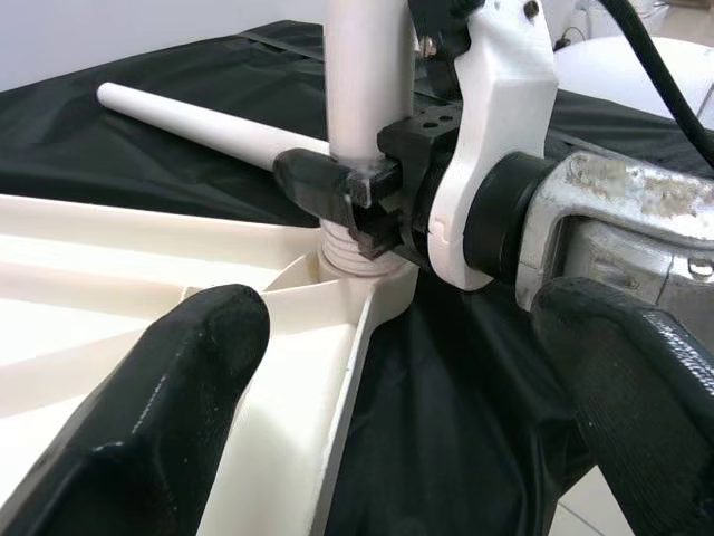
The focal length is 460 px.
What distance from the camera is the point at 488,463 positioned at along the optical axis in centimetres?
16.1

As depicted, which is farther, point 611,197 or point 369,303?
point 369,303

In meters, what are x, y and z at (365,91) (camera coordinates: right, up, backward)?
(0.001, 0.063, -0.157)

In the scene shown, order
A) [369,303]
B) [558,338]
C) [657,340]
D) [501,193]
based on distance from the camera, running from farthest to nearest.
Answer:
1. [369,303]
2. [501,193]
3. [558,338]
4. [657,340]

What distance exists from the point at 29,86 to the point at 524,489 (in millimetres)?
453

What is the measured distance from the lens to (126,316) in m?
0.204

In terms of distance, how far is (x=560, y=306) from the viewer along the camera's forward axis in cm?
8.7

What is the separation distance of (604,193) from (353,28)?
0.313ft

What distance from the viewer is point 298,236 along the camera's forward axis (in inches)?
8.48

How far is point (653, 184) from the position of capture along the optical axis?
11.4cm

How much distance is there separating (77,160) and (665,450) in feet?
1.064

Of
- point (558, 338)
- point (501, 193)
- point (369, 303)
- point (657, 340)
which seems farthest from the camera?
point (369, 303)

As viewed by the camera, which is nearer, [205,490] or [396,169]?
[205,490]

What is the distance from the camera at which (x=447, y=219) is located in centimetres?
14.0

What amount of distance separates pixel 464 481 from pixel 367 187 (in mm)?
108

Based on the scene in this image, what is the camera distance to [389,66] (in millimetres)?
152

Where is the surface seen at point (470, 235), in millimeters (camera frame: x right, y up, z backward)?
(34, 11, -141)

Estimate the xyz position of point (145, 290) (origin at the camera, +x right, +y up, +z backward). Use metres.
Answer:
(-0.099, -0.010, -0.203)

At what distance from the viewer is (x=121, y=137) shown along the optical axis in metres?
0.309

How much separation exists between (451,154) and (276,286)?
9.3 centimetres

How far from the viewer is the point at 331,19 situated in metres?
0.152

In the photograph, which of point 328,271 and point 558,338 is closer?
point 558,338

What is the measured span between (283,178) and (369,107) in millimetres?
53
